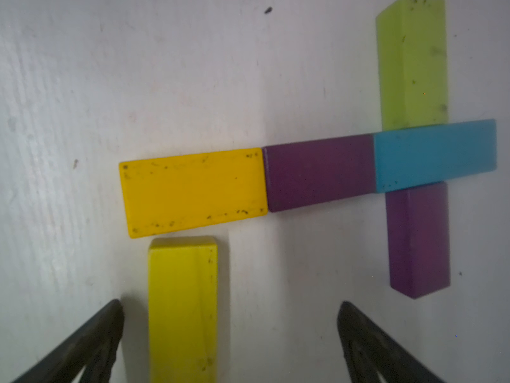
<question>Along the approach direction, how far is the golden-yellow flat block @ (193, 192) past the fingertips? Reply in plain English.</question>
<answer>Projected onto the approach axis, the distance from the fingertips to the golden-yellow flat block @ (193, 192) comes to 1.5 centimeters.</answer>
<question>gripper-frame offset to the lemon-yellow flat rectangular block @ (183, 309)? Reply in plain English.</question>
<answer>Measured from the fingertips in the gripper frame, the lemon-yellow flat rectangular block @ (183, 309) lies 1.8 centimeters left, 0.6 centimeters up and 0.3 centimeters back.</answer>
<question>So is the golden-yellow flat block @ (193, 192) left of the fingers, or right of them? Reply in plain English.</question>
<answer>Relative to my fingers, the golden-yellow flat block @ (193, 192) is on my left.</answer>
